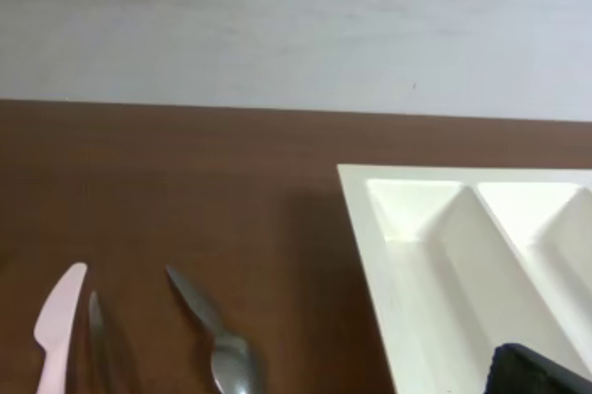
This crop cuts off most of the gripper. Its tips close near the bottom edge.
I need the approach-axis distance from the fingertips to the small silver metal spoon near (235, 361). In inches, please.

~5.8 inches

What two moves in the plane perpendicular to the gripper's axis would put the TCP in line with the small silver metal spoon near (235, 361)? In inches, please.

right by 0.1 inches / down by 5.5 inches

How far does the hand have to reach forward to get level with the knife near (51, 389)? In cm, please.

~14.2 centimeters

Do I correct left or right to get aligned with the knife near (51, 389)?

left

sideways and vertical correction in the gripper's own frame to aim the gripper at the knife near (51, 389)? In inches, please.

left by 3.8 inches / down by 6.1 inches

